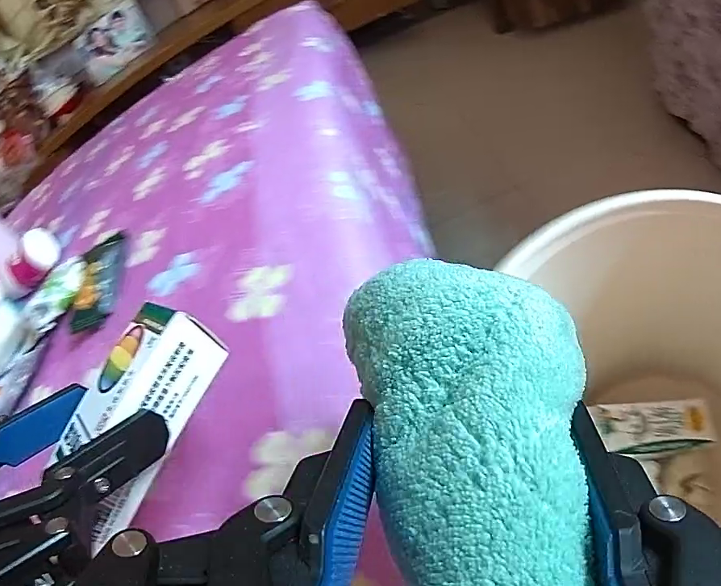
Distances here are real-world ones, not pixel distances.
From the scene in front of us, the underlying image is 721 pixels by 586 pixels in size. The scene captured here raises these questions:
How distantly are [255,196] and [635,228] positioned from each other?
0.269 meters

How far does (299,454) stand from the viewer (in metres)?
0.203

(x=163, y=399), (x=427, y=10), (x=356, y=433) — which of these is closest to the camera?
(x=356, y=433)

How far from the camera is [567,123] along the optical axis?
36.00 inches

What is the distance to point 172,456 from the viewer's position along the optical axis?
236 mm

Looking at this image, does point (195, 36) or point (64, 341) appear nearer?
point (64, 341)

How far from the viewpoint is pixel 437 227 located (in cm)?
89.2

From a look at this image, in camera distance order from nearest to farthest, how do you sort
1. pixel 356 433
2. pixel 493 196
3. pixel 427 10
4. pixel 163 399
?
pixel 356 433, pixel 163 399, pixel 493 196, pixel 427 10

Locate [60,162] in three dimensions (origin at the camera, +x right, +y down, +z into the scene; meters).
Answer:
(-1.014, -0.412, 1.389)

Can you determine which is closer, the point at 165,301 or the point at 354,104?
the point at 165,301

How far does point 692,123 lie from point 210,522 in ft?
2.999

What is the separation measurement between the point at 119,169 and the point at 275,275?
406mm

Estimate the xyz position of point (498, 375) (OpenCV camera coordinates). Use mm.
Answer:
(28, 17, 96)

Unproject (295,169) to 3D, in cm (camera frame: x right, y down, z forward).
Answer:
(-4.8, -8.7, 34.5)

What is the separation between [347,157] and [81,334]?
9.98 inches

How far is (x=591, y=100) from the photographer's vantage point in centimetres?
92.4

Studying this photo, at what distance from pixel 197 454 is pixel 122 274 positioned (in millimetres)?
208

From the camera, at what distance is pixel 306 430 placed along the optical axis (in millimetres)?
209

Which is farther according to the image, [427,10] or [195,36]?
[427,10]

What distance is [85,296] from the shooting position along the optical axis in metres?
0.342

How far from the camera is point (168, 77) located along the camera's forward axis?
140.9cm

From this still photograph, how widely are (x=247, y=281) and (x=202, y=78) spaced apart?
0.478 metres

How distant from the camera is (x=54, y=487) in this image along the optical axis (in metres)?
0.119
